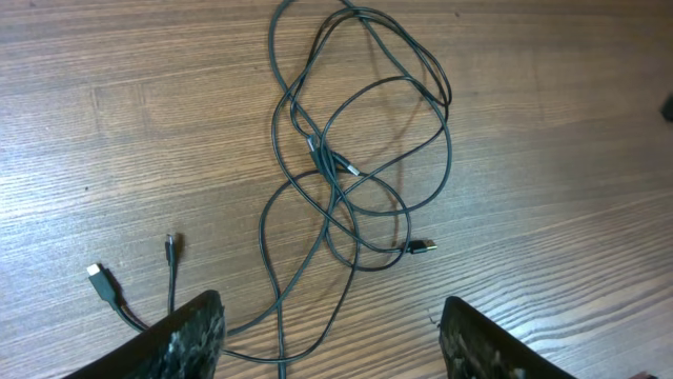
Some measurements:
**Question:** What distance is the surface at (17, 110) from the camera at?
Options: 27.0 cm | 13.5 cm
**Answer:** 27.0 cm

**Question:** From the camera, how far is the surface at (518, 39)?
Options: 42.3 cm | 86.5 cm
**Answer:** 42.3 cm

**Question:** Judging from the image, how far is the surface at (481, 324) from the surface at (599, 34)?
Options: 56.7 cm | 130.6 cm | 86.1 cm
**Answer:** 56.7 cm

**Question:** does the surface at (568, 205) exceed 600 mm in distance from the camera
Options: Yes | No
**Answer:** No

